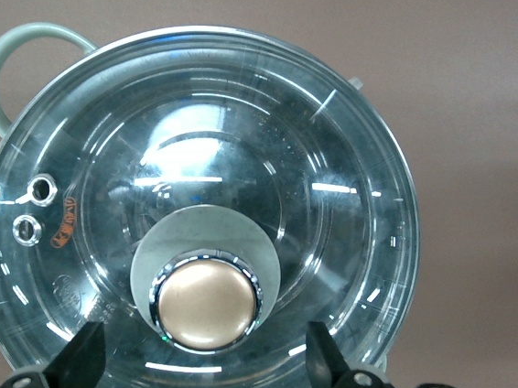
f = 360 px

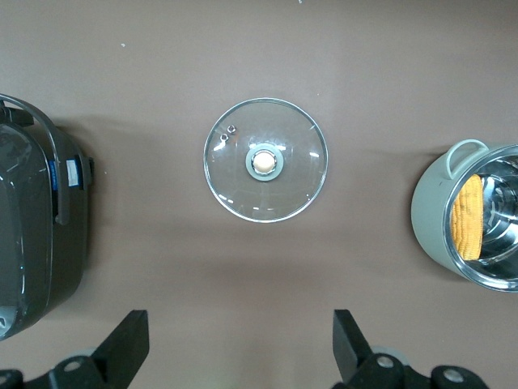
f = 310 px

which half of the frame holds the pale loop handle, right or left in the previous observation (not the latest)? Left
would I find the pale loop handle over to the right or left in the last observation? Right
